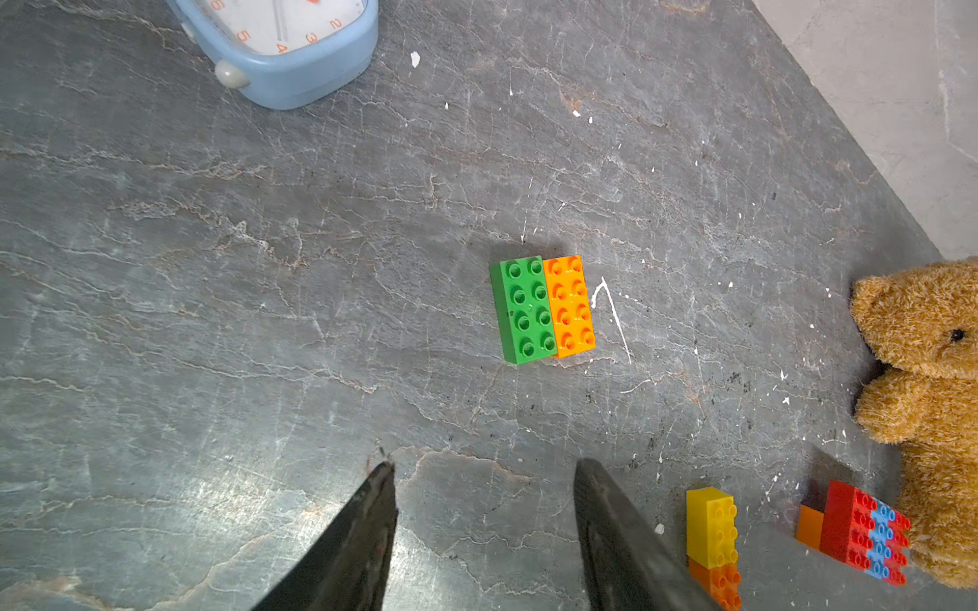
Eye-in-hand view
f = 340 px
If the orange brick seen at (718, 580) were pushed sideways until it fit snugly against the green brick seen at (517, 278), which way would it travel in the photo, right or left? left
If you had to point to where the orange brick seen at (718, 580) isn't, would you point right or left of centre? left
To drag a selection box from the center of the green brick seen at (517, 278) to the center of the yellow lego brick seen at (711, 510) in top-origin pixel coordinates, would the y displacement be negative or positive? positive
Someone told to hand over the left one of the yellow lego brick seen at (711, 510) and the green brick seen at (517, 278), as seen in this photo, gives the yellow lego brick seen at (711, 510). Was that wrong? yes
